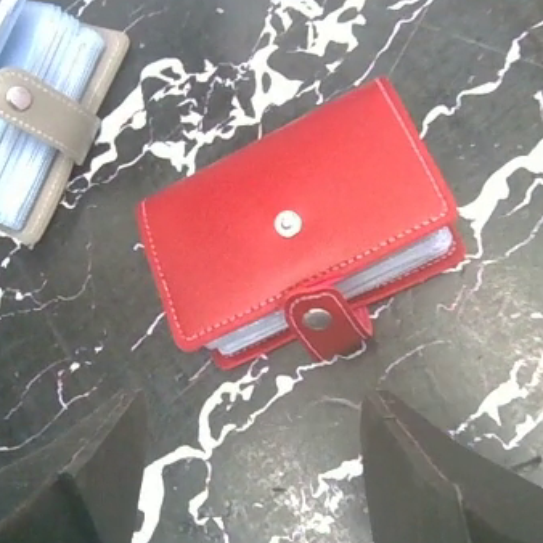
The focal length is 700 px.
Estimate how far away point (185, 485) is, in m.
0.275
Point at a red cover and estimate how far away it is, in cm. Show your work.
Position in the image: (342, 169)
Edges: (249, 146), (356, 347)
Span in pixels = sqrt((356 - 249)**2 + (347 - 146)**2) = 228 px
Actual span ~ 8.2 cm
Distance from the camera = focal length * actual span / span in pixels = 700 * 8.2 / 228 = 25.2 cm
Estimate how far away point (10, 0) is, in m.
0.285
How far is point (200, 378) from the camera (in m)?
0.280
